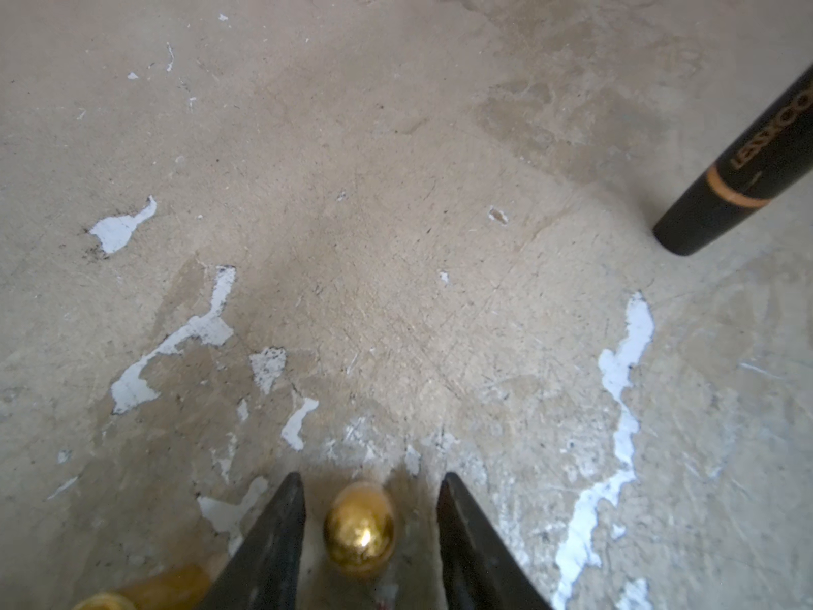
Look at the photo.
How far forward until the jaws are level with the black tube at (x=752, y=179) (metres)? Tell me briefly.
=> Close to 0.048 m.
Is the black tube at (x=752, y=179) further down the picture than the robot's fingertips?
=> No.
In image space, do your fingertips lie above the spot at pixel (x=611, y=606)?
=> Yes.
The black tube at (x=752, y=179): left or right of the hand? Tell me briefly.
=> Looks like right.
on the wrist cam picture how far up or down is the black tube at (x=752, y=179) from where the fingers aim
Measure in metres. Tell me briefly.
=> Jog 0.072 m up.
